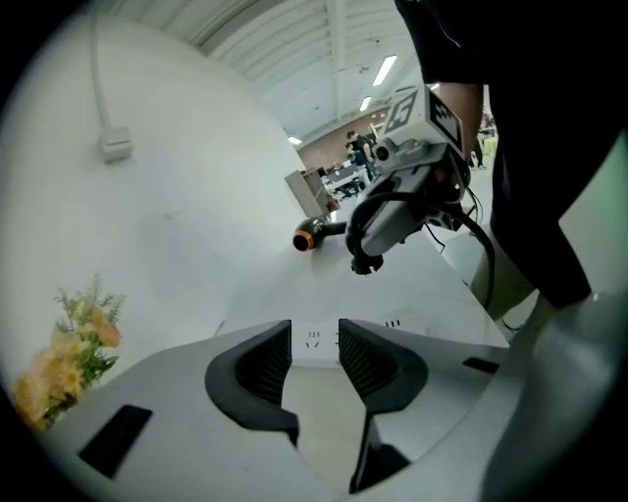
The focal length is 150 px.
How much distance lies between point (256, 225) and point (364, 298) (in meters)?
0.590

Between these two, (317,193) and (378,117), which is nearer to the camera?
(317,193)

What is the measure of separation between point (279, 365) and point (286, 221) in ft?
2.979

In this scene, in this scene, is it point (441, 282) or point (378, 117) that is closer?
point (441, 282)

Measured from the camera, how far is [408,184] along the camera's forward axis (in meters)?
0.117

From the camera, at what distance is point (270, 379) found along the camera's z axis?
0.077 metres

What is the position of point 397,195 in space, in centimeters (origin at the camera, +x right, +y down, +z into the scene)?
(6.3, -4.1, 10.0)

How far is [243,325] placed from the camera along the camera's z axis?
0.317 meters

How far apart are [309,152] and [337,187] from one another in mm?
2723

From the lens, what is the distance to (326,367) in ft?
0.544

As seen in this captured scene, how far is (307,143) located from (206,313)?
20.929ft

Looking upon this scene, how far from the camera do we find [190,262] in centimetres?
34.4

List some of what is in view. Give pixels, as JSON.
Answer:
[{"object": "strip", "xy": [392, 326]}, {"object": "wall outlet", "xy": [117, 147]}]

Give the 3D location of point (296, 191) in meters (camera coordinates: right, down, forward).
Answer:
(-0.153, -0.499, 1.217)

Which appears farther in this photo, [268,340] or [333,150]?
[333,150]

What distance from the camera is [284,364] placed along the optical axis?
0.095 m

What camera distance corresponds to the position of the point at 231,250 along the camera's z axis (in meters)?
0.490

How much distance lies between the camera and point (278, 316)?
11.69 inches
